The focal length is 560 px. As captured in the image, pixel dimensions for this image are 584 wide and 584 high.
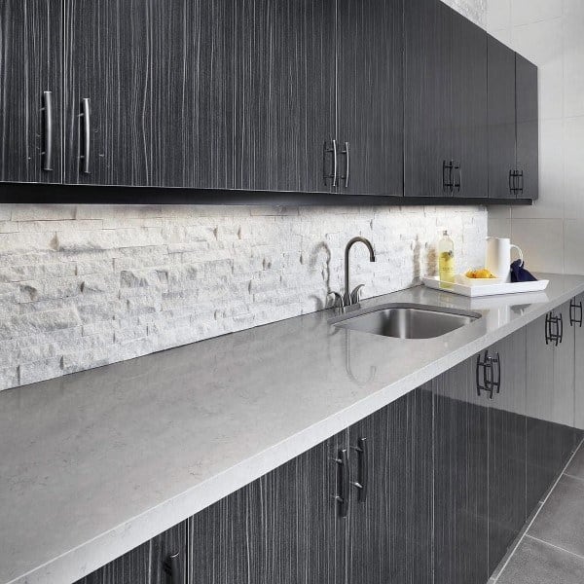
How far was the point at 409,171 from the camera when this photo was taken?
2145 millimetres

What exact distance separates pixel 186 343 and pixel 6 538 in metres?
1.01

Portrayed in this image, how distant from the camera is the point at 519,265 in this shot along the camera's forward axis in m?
2.81

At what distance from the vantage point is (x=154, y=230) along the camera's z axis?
159 cm

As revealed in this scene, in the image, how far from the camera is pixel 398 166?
2.08 metres

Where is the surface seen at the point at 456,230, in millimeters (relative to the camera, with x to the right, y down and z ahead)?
(929, -350, 3188)

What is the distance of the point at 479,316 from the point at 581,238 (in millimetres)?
1517

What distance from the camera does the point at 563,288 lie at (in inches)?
110

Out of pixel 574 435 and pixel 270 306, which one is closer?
pixel 270 306

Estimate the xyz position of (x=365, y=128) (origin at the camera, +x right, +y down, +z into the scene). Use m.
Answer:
(0.25, -0.55, 1.89)

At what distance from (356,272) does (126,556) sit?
176cm

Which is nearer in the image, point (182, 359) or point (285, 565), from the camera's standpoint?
point (285, 565)

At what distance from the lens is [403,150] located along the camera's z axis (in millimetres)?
2102

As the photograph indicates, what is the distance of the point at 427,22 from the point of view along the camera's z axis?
2219mm

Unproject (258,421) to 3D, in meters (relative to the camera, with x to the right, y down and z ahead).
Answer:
(-0.07, 0.25, 1.10)

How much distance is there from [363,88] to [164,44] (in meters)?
0.83

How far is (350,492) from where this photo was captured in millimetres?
1294

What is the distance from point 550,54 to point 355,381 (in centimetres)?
284

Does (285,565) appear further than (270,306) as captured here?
No

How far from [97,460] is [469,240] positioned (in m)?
2.82

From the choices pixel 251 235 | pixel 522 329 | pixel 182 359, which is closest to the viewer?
pixel 182 359

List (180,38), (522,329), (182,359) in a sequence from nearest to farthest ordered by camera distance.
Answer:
(180,38)
(182,359)
(522,329)

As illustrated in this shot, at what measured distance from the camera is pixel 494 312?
7.20ft
